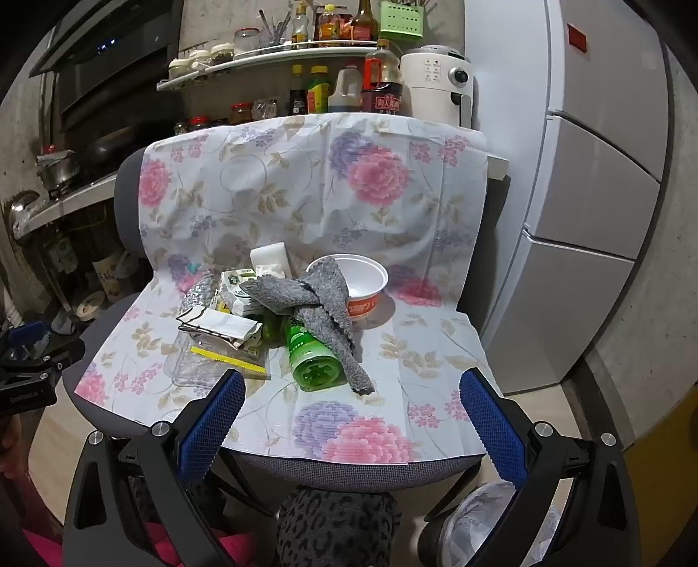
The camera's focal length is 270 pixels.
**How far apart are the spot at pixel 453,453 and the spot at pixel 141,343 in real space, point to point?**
56 centimeters

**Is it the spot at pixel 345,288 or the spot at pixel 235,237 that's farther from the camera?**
The spot at pixel 235,237

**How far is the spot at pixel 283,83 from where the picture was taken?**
68 centimeters

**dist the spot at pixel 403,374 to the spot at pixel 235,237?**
40 centimeters

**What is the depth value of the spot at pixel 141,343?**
40 centimeters

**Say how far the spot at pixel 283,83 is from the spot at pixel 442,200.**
71 centimeters

